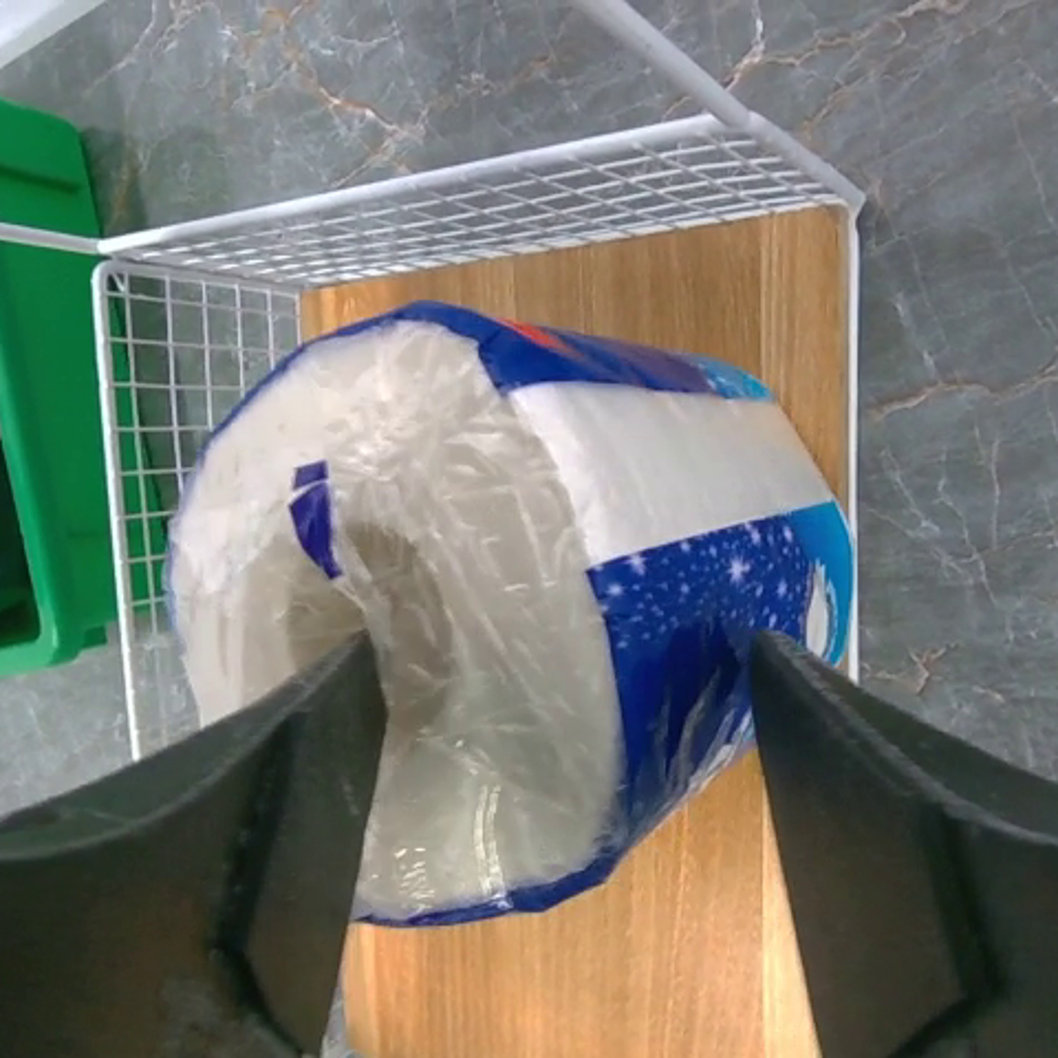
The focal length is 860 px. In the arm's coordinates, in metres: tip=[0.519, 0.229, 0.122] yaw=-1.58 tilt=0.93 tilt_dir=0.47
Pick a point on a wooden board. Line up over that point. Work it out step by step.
Wooden board: pixel (761, 929)
Where the gripper would land: (568, 651)
Error right in the image ~ 0.002 m
Error up in the image ~ -0.095 m
Image right, in the arm's axes = (cos(yaw), sin(yaw)) = (cos(-1.58), sin(-1.58)) = (-0.009, -1.000)
Image up, in the arm's axes = (-sin(yaw), cos(yaw)) = (1.000, -0.009)
Move = error right * image right + error up * image up = 0.002 * (-0.009, -1.000) + (-0.095) * (1.000, -0.009) = (-0.095, -0.001) m
Target = tip + move = (0.519, 0.229) + (-0.095, -0.001) = (0.424, 0.228) m
Length of the move = sqrt((-0.095)**2 + (-0.001)**2) = 0.095 m
Lined up before moving (within 0.02 m)? 0.095 >= 0.02, so no
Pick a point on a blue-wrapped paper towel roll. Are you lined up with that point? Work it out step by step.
Blue-wrapped paper towel roll: pixel (543, 620)
Where the gripper would land: (568, 651)
Error right in the image ~ 0.010 m (measured parallel to the ground, though from here the point appears left of the landing spot)
Error up in the image ~ 0.009 m
Image right, in the arm's axes = (cos(yaw), sin(yaw)) = (cos(-1.58), sin(-1.58)) = (-0.009, -1.000)
Image up, in the arm's axes = (-sin(yaw), cos(yaw)) = (1.000, -0.009)
Move = error right * image right + error up * image up = 0.010 * (-0.009, -1.000) + 0.009 * (1.000, -0.009) = (0.009, -0.010) m
Target = tip + move = (0.519, 0.229) + (0.009, -0.010) = (0.528, 0.219) m
Length of the move = sqrt(0.009**2 + (-0.010)**2) = 0.013 m
Lined up (within 0.02 m)? 0.013 < 0.02, so yes
